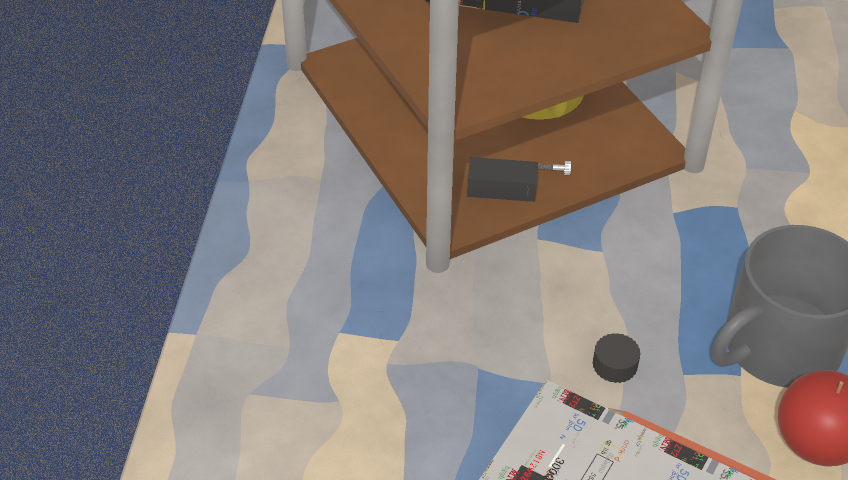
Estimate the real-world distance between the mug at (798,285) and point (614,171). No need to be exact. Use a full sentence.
The vector from the mug at (798,285) to point (614,171) has a length of 188 mm.
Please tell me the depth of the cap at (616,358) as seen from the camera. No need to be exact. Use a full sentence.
The distance between the lens and the cap at (616,358) is 977 mm.
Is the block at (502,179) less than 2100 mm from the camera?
yes
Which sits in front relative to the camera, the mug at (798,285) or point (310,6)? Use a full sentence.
Of the mug at (798,285) and point (310,6), the camera is closer to the mug at (798,285).
